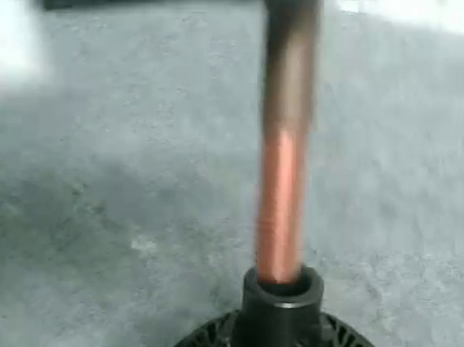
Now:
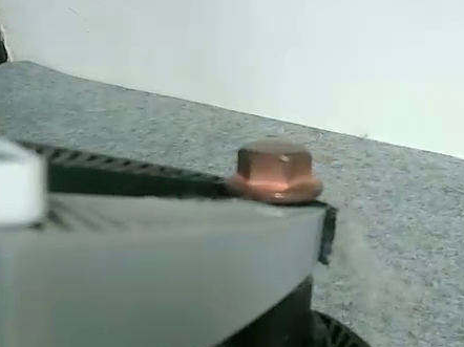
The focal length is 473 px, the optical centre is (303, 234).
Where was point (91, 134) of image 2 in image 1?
hidden
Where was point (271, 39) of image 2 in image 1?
out of view
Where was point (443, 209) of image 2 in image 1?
[452, 91]
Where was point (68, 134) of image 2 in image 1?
hidden
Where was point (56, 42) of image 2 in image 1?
out of view
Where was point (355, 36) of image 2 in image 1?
out of view
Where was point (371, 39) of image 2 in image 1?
out of view
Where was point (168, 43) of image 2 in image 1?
out of view
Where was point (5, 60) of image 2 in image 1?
out of view
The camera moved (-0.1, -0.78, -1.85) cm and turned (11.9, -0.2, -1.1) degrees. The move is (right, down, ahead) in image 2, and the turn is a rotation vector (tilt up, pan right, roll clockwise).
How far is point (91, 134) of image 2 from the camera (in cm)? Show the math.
Match in image 1: hidden, so can't triangulate
Depth ≈ 46.7 cm
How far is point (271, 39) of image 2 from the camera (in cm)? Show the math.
Match in image 1: out of view, so can't triangulate
Depth ≈ 45.0 cm
